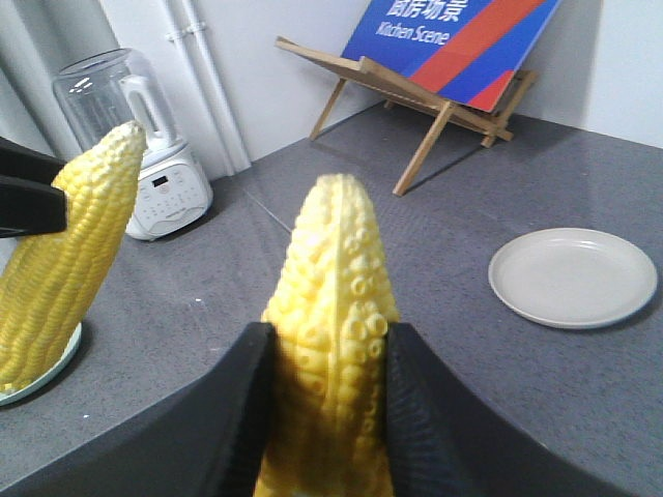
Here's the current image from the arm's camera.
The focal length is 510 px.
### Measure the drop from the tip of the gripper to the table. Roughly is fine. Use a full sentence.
The fingertips are 0.41 metres off the table.

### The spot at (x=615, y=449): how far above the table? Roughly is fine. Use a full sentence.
Relative to the table, the height of the spot at (x=615, y=449) is 0.00 metres.

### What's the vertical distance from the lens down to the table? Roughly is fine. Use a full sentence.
The camera is 0.50 metres above the table.

